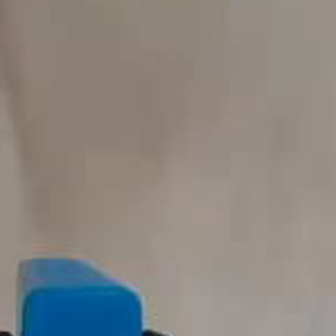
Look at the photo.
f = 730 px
Q: What is the distance between the camera and the spot at pixel 176,269?
(A) 290mm
(B) 165mm
A: A
Q: What is the distance between the camera and the spot at pixel 244,251?
(A) 293mm
(B) 167mm
A: A
Q: What is the distance between the camera and the spot at pixel 265,89?
(A) 325mm
(B) 156mm
A: A
Q: What is the distance between the camera and the spot at pixel 318,23?
(A) 339mm
(B) 508mm
(C) 762mm
(D) 1144mm
A: A
